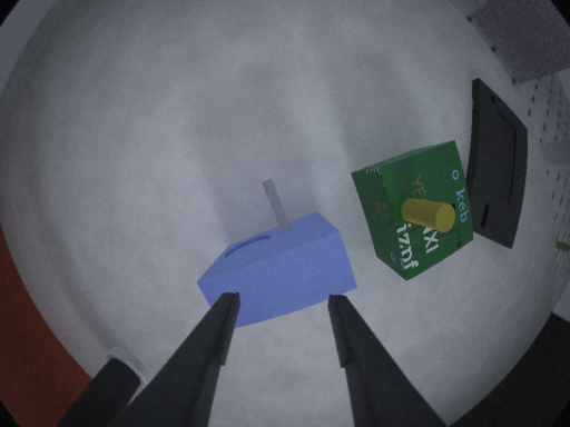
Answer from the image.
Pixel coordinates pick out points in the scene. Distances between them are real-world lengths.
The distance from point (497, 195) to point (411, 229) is 7.8 in.
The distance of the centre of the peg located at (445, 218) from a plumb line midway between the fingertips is 3.9 in.
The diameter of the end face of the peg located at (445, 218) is 0.7 in.
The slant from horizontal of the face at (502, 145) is 4 deg.
